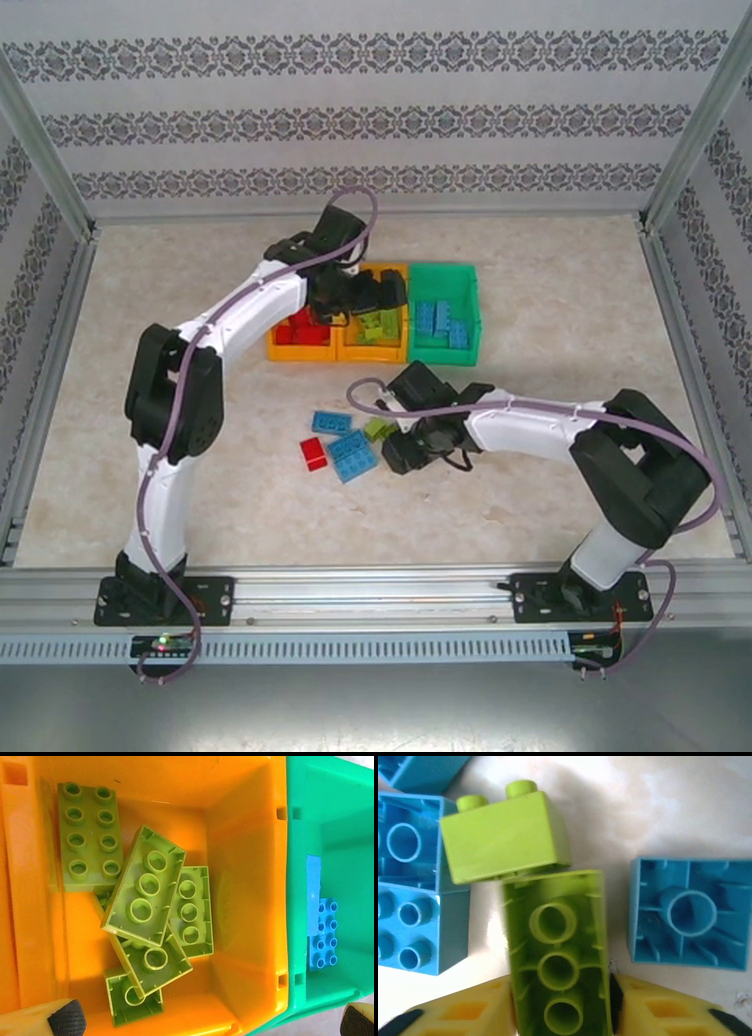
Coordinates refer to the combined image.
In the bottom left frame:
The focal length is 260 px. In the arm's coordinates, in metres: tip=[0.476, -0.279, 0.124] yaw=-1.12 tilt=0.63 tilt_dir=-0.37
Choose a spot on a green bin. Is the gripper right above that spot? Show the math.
Green bin: pixel (361, 836)
Where the gripper would land: (160, 975)
Offset right in the image ≈ 0.168 m
Offset up in the image ≈ 0.099 m
Image right, in the arm's axes = (cos(yaw), sin(yaw)) = (cos(-1.12), sin(-1.12)) = (0.436, -0.900)
Image up, in the arm's axes = (-sin(yaw), cos(yaw)) = (0.900, 0.436)
Move = offset right · image right + offset up · image up = 0.168 · (0.436, -0.900) + 0.099 · (0.900, 0.436) = (0.162, -0.108) m
Target = tip + move = (0.476, -0.279) + (0.162, -0.108) = (0.638, -0.387) m
Length of the move = √(0.162² + (-0.108)²) = 0.195 m
Lined up (within 0.02 m)? 0.195 ≥ 0.02, so no
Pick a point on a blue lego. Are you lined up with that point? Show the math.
Blue lego: pixel (322, 933)
Where the gripper would land: (160, 975)
Offset right in the image ≈ 0.153 m
Offset up in the image ≈ 0.017 m
Image right, in the arm's axes = (cos(yaw), sin(yaw)) = (cos(-1.12), sin(-1.12)) = (0.436, -0.900)
Image up, in the arm's axes = (-sin(yaw), cos(yaw)) = (0.900, 0.436)
Move = offset right · image right + offset up · image up = 0.153 · (0.436, -0.900) + 0.017 · (0.900, 0.436) = (0.082, -0.130) m
Target = tip + move = (0.476, -0.279) + (0.082, -0.130) = (0.558, -0.409) m
Length of the move = √(0.082² + (-0.130)²) = 0.154 m
Lined up (within 0.02 m)? 0.154 ≥ 0.02, so no
